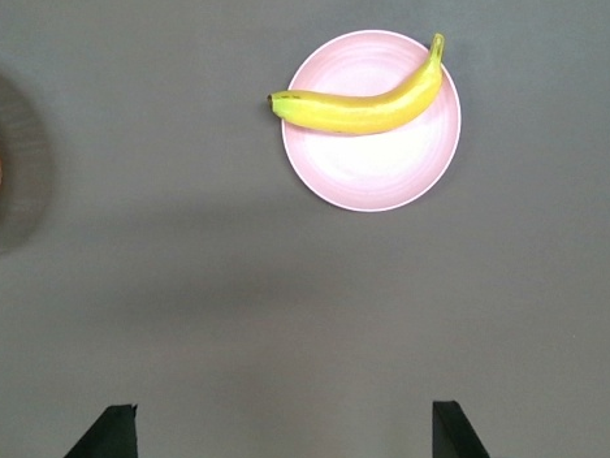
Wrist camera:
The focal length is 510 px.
The banana: lateral and vertical shift needed to align the TCP? Reply in plain English. -> Roughly 1 millimetre right and 142 millimetres up.
What tool-frame translation puts the tip on the pink plate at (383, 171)? Reply in plain English. -> Move 90 millimetres right, 77 millimetres up and 427 millimetres forward.
What forward advance puts the fingertips level with the banana? Reply in plain English. -> 385 millimetres from the fingertips.
